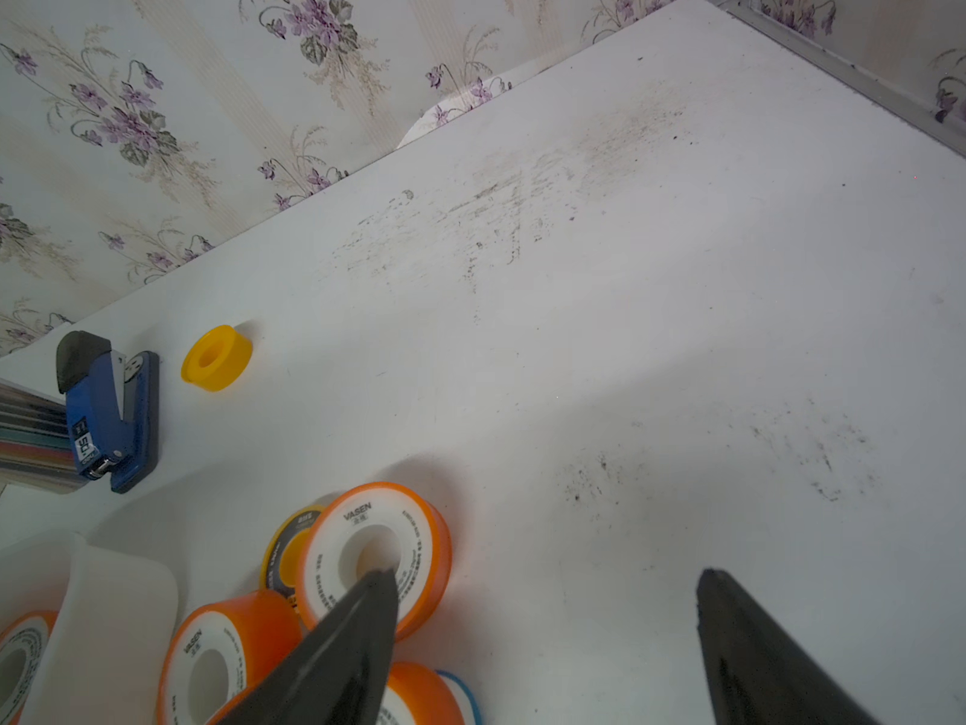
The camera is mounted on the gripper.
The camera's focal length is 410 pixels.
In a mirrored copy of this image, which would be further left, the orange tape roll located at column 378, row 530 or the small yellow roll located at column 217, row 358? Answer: the orange tape roll
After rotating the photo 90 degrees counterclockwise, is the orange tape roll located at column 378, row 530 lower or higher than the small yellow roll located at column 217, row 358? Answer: higher
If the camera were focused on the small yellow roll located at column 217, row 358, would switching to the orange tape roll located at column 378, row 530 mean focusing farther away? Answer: no
